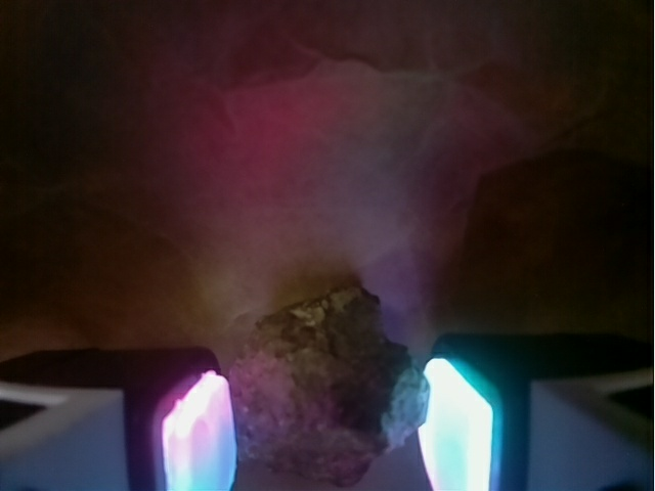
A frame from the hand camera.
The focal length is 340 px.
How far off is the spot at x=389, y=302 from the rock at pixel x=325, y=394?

about 2.9 centimetres

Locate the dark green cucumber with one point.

no dark green cucumber in this image

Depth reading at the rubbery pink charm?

not in frame

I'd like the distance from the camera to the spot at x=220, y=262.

about 6.6 centimetres

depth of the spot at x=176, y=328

about 7.6 centimetres

